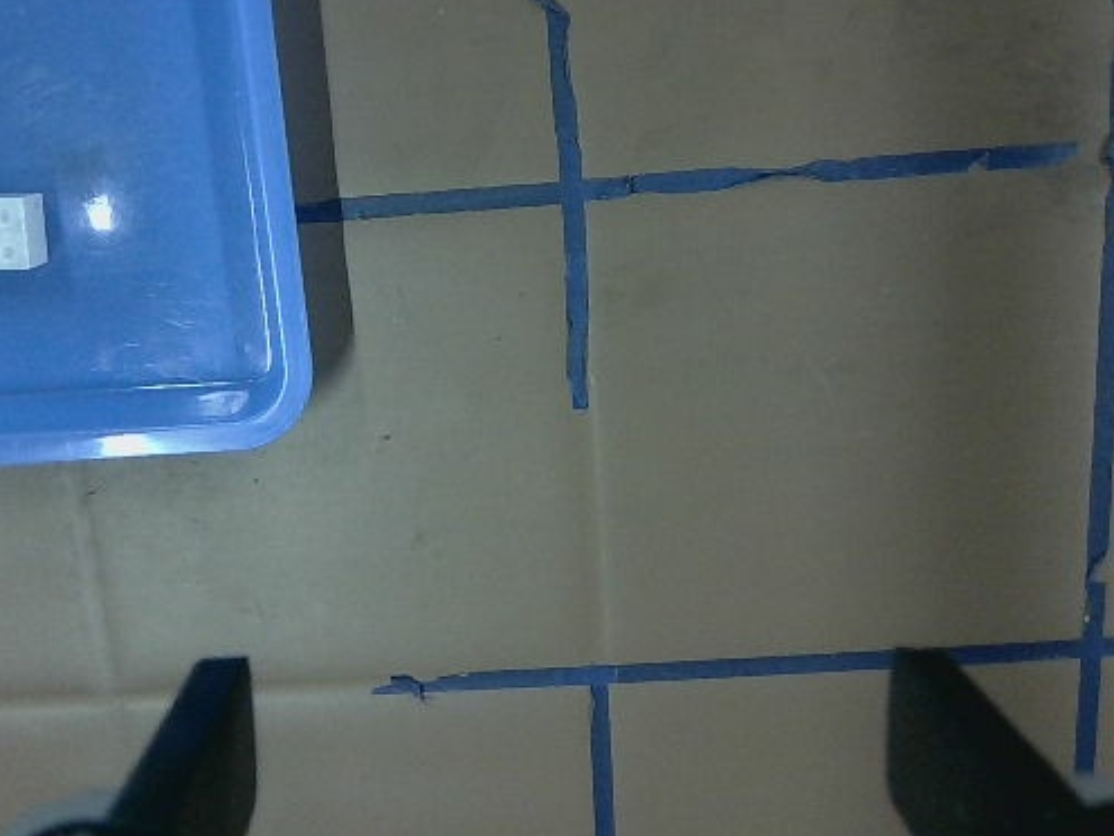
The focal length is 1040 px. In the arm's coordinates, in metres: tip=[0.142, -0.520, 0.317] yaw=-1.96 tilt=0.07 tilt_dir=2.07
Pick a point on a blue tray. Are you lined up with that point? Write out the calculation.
Blue tray: pixel (16, 12)
Going straight down, the gripper lands at: (548, 320)
Offset right in the image ≈ -0.232 m
Offset up in the image ≈ 0.142 m
Image right, in the arm's axes = (cos(yaw), sin(yaw)) = (cos(-1.96), sin(-1.96)) = (-0.379, -0.925)
Image up, in the arm's axes = (-sin(yaw), cos(yaw)) = (0.925, -0.379)
Move = offset right × image right + offset up × image up = -0.232 × (-0.379, -0.925) + 0.142 × (0.925, -0.379) = (0.219, 0.161) m
New position = tip + move = (0.142, -0.520) + (0.219, 0.161) = (0.361, -0.359) m
Distance to move = √(0.219² + 0.161²) = 0.272 m
Lined up (within 0.02 m)? 0.272 ≥ 0.02, so no
